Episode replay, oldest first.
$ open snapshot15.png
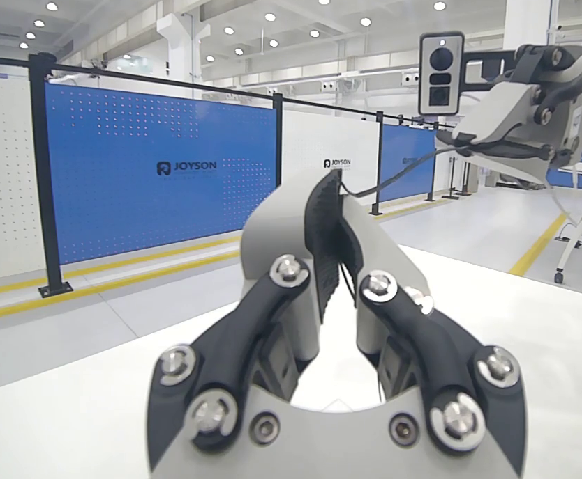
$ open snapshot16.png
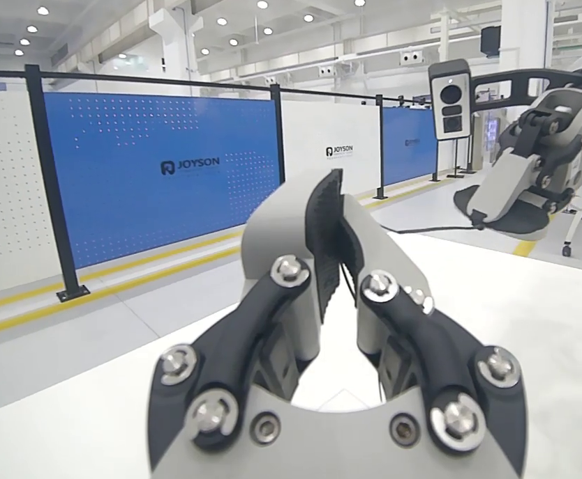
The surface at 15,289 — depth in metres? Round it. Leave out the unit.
1.8
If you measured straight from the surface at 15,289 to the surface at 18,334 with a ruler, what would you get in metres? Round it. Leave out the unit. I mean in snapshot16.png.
0.4
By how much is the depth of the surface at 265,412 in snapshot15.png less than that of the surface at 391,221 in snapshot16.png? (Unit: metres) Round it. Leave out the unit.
2.6
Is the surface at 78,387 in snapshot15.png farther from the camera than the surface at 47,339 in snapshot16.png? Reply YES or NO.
NO
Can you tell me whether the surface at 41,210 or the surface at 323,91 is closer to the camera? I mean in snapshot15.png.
surface at 41,210
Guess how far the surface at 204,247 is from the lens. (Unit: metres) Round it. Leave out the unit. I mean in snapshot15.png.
2.4
